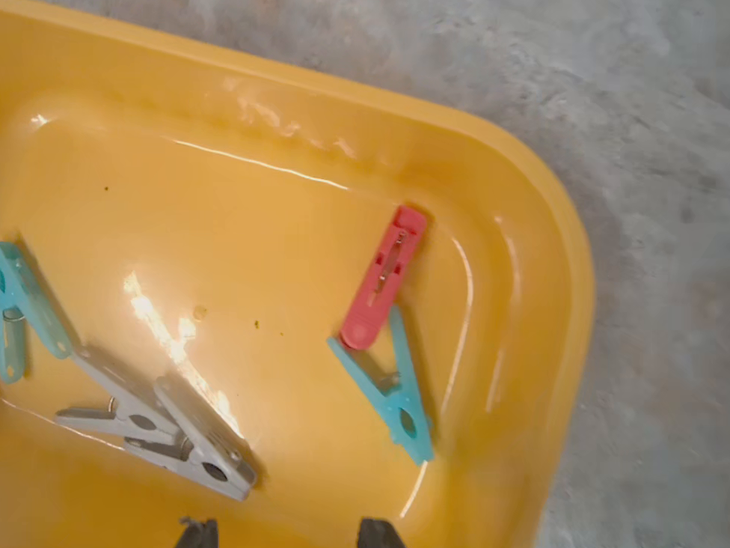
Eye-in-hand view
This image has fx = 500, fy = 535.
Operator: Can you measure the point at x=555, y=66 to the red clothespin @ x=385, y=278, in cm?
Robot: About 11.0 centimetres, straight-line.
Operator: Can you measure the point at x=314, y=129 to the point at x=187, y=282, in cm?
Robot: About 8.3 centimetres, straight-line.
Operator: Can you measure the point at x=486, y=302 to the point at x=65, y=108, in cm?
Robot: About 19.7 centimetres, straight-line.
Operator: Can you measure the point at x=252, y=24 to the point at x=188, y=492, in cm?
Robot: About 19.1 centimetres, straight-line.
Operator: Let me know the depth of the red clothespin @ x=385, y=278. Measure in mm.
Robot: 201 millimetres or so.
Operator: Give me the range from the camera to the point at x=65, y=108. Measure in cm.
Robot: Maybe 20.4 centimetres.
